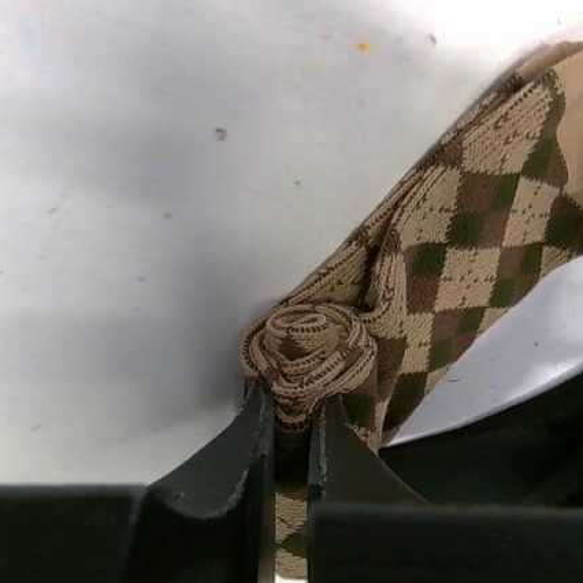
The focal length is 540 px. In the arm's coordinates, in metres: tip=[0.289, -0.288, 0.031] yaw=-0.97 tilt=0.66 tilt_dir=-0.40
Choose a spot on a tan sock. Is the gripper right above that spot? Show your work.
Tan sock: at (567, 156)
Spot straight below the gripper: (262, 354)
Offset right in the image: about 0.106 m
Offset up in the image: about 0.051 m
Image right, in the arm's axes = (cos(yaw), sin(yaw)) = (cos(-0.97), sin(-0.97)) = (0.565, -0.825)
Image up, in the arm's axes = (-sin(yaw), cos(yaw)) = (0.825, 0.565)
Move = offset right * image right + offset up * image up = 0.106 * (0.565, -0.825) + 0.051 * (0.825, 0.565) = (0.102, -0.059) m
Goal = tip + move = (0.289, -0.288) + (0.102, -0.059) = (0.391, -0.347) m
Length of the move = sqrt(0.102^2 + (-0.059)^2) = 0.118 m
Lined up (within 0.02 m)? 0.118 >= 0.02, so no
